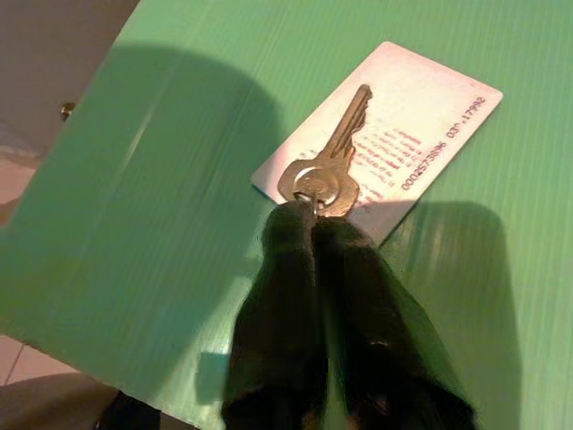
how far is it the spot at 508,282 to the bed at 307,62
I can't spot any bed.
How far into the scene is the spot at 146,101, counting from the camera?
The spot at 146,101 sits about 14.7 cm away.
What's the depth of the spot at 64,237 in this frame?
Approximately 12.9 cm.
The white card at 422,124 — depth?
I'd estimate 12.0 cm.
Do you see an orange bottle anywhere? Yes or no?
No.
Where in the image do you see a brass key, and how far from the camera (in centimetres)?
330,170, 11.9 cm
